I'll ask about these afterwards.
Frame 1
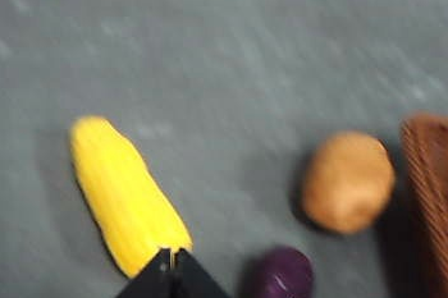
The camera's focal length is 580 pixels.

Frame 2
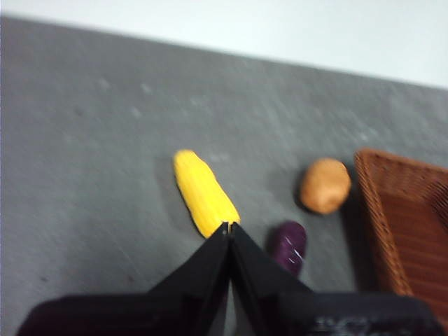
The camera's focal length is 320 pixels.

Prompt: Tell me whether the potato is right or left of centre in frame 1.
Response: Right.

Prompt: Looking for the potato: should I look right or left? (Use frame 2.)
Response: Right.

